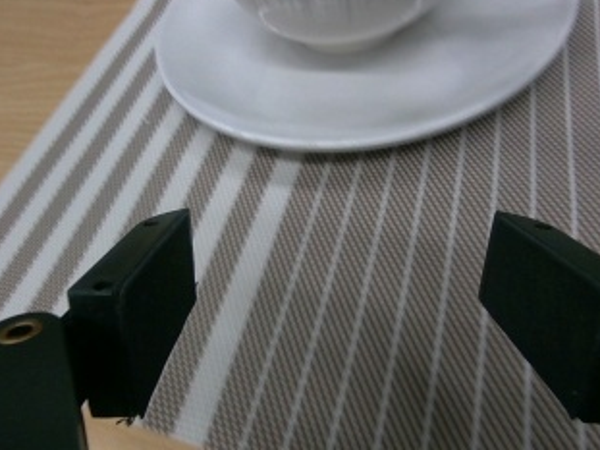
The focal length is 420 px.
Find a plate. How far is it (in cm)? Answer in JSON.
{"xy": [371, 82], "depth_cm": 19.5}
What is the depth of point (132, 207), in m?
0.18
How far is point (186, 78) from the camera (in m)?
0.20
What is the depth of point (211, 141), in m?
0.20
